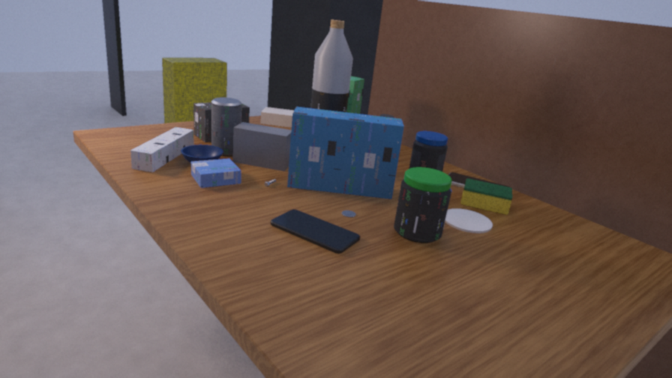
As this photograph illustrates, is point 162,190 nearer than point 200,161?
Yes

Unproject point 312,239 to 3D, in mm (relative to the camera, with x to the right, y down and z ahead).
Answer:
(-37, 80, 727)

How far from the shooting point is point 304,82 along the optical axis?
2.78 m

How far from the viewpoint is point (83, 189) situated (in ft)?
7.27

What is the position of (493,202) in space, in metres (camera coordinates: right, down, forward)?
(0.311, 0.026, 0.913)

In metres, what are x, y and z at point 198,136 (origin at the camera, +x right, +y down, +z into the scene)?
(-0.344, -0.130, 1.154)

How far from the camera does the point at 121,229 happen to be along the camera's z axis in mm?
1913

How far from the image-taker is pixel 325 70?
1.05 meters

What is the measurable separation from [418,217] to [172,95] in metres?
2.08

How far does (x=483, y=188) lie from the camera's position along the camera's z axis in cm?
92.9

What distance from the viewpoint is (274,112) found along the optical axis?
132.4 cm

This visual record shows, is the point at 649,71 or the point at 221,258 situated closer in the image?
the point at 221,258

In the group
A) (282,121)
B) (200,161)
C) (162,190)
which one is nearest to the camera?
(162,190)

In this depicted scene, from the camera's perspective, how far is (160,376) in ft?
4.04

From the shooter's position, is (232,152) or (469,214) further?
(232,152)

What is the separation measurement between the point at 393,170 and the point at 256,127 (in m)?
0.32

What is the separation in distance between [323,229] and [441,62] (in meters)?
0.89

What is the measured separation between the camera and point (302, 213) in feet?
2.65

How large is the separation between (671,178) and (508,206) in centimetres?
42.1

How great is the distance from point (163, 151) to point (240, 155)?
158 mm

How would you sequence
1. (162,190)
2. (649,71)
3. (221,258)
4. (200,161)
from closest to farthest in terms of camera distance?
1. (221,258)
2. (162,190)
3. (200,161)
4. (649,71)

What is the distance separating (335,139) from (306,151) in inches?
2.42

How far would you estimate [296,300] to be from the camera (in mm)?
592
